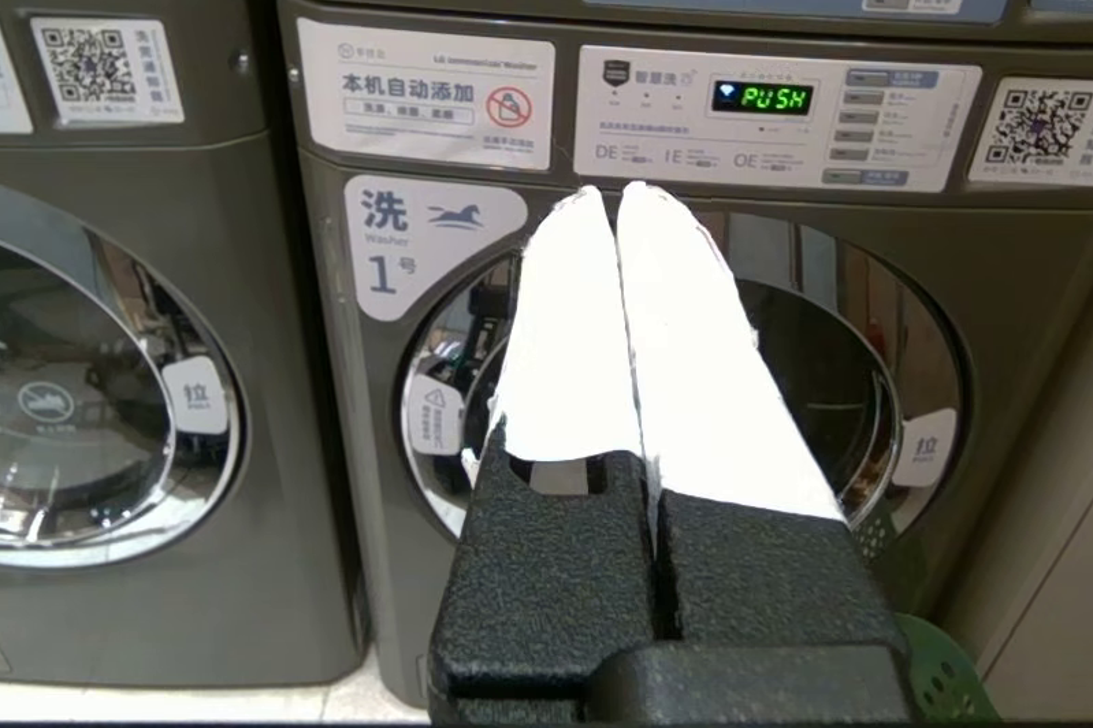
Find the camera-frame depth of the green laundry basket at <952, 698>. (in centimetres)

Estimated at 97.1 centimetres.

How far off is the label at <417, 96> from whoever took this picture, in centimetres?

It's 66.6 centimetres away.

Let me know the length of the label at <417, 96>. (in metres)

About 0.190 metres, I think.

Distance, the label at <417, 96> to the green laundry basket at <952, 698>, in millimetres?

approx 875 millimetres

